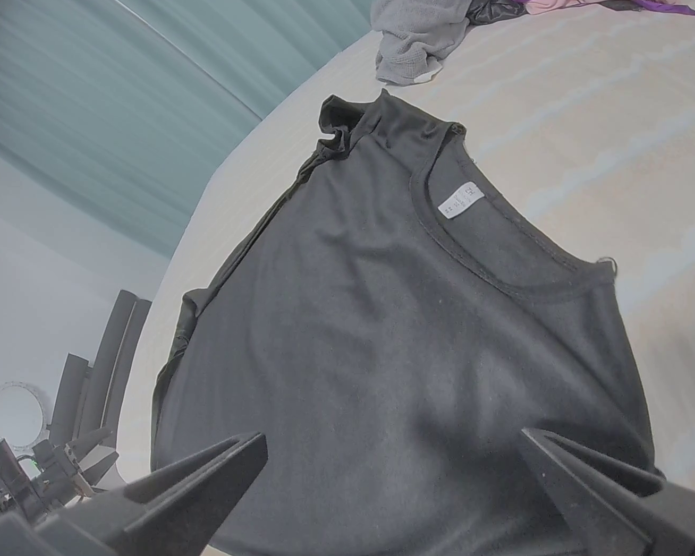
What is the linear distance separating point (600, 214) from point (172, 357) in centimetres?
58.6

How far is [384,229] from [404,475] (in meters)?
0.171

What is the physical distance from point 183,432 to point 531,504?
15.92 inches

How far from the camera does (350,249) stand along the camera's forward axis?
23.6 cm

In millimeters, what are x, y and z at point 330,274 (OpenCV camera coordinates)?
(-15, -3, 241)

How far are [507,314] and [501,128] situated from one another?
169 mm

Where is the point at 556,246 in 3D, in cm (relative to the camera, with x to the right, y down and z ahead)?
(11.3, -1.9, 12.4)

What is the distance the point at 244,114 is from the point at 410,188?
5.567ft

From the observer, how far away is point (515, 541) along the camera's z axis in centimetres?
6.9

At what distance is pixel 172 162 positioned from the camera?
1.700 m

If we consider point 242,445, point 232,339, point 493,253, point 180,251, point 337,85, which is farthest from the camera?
point 180,251

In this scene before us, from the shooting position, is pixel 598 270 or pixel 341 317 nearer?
pixel 598 270

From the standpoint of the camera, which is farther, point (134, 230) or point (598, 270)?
point (134, 230)

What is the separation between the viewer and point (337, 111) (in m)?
0.343

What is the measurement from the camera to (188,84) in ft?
4.270

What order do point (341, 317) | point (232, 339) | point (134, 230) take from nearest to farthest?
point (341, 317), point (232, 339), point (134, 230)

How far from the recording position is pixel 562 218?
12.9 cm

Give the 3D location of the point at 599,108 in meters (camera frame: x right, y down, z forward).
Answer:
(0.184, -0.136, 0.137)

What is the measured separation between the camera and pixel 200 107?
1.424m

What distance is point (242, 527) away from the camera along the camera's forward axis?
172 millimetres

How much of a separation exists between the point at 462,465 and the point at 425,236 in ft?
0.465

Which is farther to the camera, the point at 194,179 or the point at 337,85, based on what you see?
the point at 194,179

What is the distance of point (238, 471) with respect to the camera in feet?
0.243
